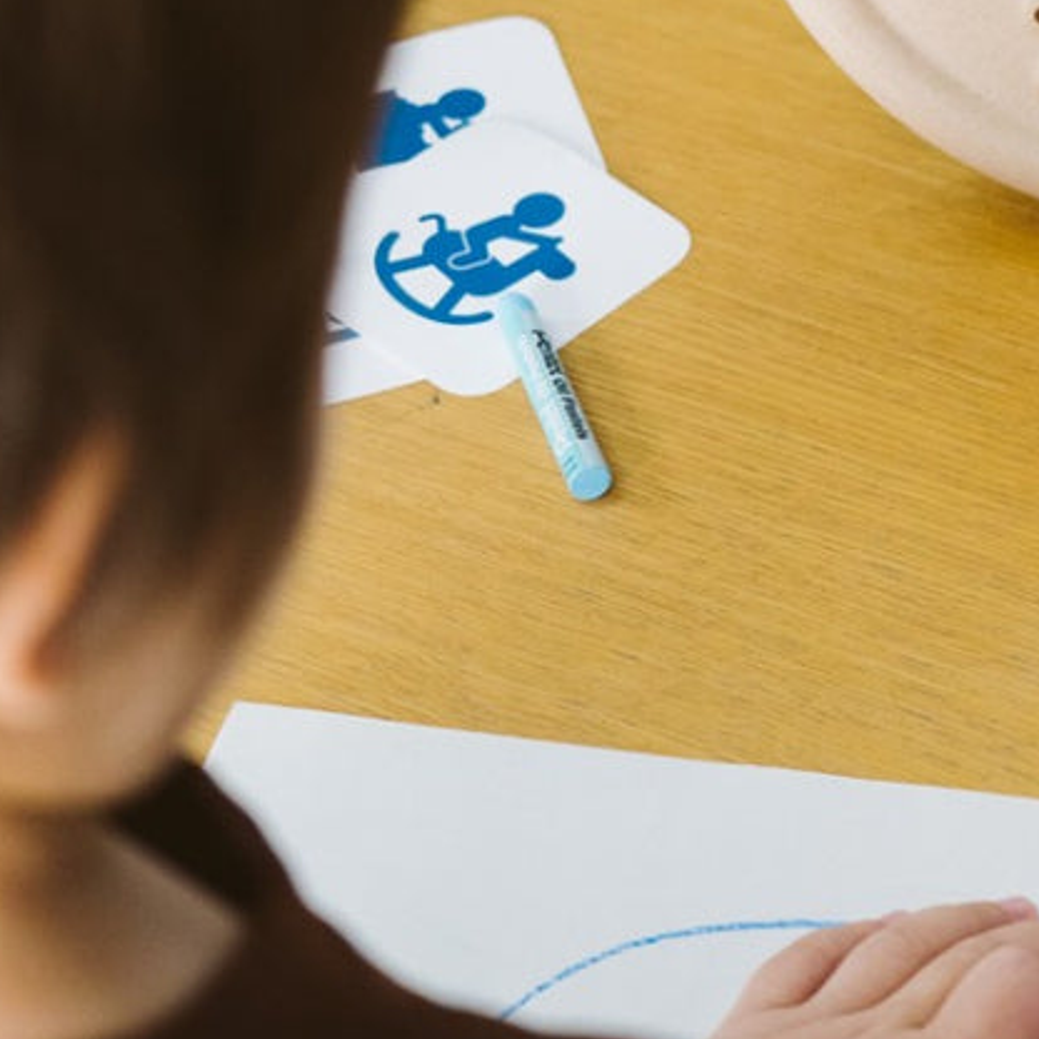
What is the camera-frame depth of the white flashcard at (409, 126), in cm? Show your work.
Edges: (588, 115), (329, 401)
Real span across the line of sight ~ 10.8 cm
Span in pixels = sqrt((588 - 329)**2 + (401 - 115)**2) = 386 px
Focal length ~ 3550 px
Distance = focal length * real span / span in pixels = 3550 * 10.8 / 386 = 99.3 cm
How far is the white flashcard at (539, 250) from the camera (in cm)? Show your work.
Edges: (363, 347), (612, 175)
Real span across the line of sight ~ 8.0 cm
Span in pixels = sqrt((612 - 363)**2 + (347 - 175)**2) = 303 px
Distance = focal length * real span / span in pixels = 3550 * 8.0 / 303 = 93.7 cm
